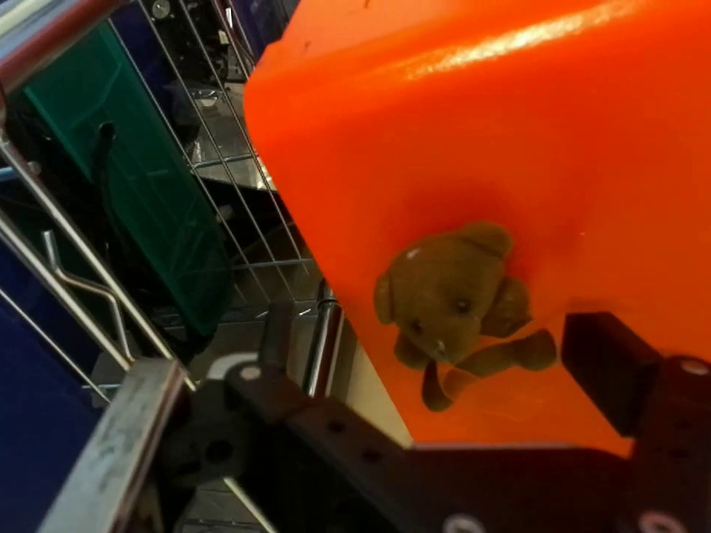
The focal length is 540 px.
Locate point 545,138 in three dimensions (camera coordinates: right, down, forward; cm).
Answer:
(5.0, -3.4, 14.6)

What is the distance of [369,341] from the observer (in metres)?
0.212

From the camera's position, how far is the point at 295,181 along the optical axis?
0.165 m

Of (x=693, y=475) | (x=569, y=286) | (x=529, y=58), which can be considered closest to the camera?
(x=693, y=475)

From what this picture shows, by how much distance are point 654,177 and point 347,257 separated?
92mm

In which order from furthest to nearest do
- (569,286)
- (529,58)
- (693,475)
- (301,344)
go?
(301,344), (569,286), (529,58), (693,475)

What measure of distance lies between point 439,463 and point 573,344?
9.2 cm

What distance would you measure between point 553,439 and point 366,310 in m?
0.111

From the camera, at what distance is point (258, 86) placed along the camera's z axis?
154mm

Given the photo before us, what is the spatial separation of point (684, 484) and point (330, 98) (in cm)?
11.7

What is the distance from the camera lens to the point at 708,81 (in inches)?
5.19

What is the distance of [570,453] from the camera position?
3.78 inches

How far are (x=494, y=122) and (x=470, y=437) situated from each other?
0.156 metres

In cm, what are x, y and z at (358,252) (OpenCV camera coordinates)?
(0.1, -0.5, 18.0)

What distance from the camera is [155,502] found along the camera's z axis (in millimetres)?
85

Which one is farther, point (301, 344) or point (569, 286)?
point (301, 344)

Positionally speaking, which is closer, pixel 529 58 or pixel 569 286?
pixel 529 58

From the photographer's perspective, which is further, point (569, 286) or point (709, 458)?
point (569, 286)

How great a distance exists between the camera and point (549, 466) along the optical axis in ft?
0.302

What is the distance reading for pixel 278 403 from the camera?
0.332 feet

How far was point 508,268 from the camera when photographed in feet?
0.578

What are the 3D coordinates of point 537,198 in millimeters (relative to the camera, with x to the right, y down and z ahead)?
(52, -20, 158)

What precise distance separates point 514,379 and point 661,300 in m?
0.061
